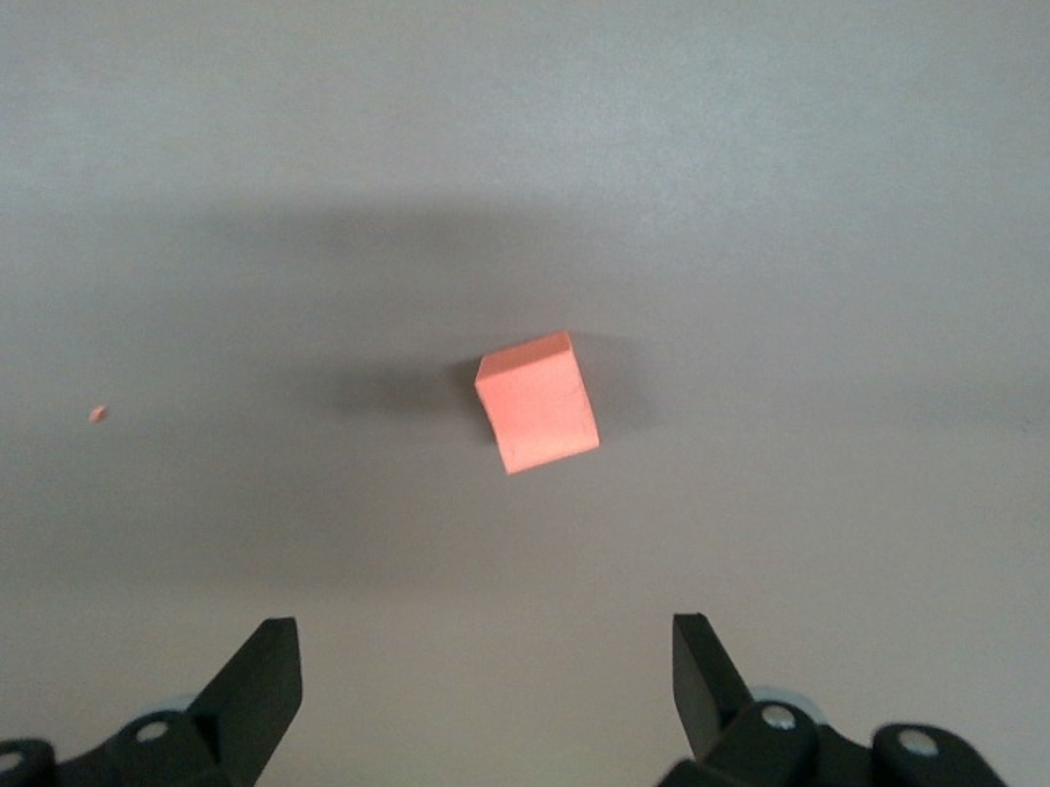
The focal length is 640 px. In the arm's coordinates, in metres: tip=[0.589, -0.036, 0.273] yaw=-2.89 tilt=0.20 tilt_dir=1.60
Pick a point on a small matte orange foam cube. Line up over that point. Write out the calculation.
Small matte orange foam cube: at (530, 384)
Spot straight below the gripper: (524, 381)
Error right in the image ≈ 0.004 m
Error up in the image ≈ -0.002 m
Image right, in the arm's axes = (cos(yaw), sin(yaw)) = (cos(-2.89), sin(-2.89)) = (-0.969, -0.249)
Image up, in the arm's axes = (-sin(yaw), cos(yaw)) = (0.249, -0.969)
Move = error right · image right + error up · image up = 0.004 · (-0.969, -0.249) + (-0.002) · (0.249, -0.969) = (-0.004, 0.001) m
Goal = tip + move = (0.589, -0.036) + (-0.004, 0.001) = (0.585, -0.035) m
Distance to move = √((-0.004)² + 0.001²) = 0.004 m
Lined up to begin with (within 0.02 m)? 0.004 < 0.02, so yes
